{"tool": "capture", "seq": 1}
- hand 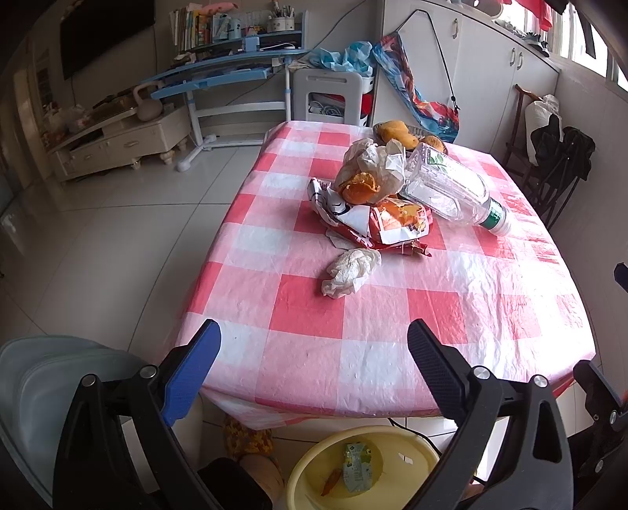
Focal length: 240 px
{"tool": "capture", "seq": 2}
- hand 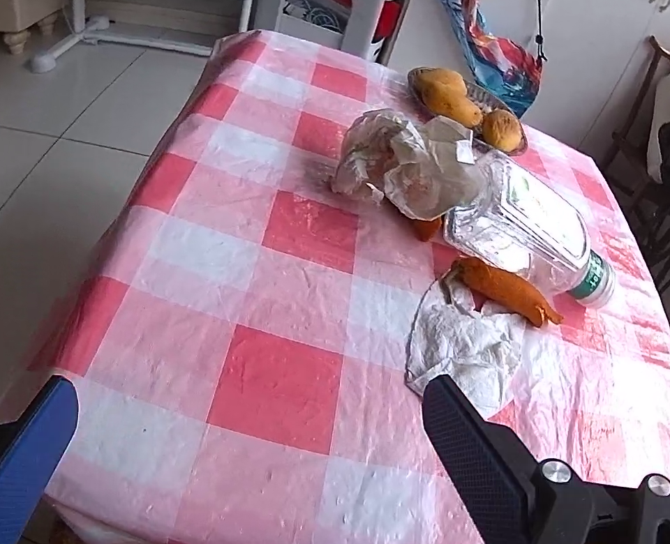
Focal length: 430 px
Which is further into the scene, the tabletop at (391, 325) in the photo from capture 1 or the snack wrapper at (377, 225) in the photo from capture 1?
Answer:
The snack wrapper is further away.
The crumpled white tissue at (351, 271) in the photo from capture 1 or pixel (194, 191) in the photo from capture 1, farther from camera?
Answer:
It's pixel (194, 191) in the photo from capture 1.
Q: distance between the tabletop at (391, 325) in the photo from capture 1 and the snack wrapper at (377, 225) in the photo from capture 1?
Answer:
Approximately 3.6 inches.
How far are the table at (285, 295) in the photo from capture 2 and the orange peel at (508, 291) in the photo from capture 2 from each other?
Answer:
They're about 5.8 inches apart.
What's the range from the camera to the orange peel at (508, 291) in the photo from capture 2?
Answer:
The depth is 10.6 inches.
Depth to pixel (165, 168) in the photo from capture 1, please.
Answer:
It's roughly 47.3 inches from the lens.
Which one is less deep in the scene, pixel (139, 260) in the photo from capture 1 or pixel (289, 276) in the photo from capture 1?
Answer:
Should be pixel (289, 276) in the photo from capture 1.
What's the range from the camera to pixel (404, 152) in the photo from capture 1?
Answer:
8.9 inches.
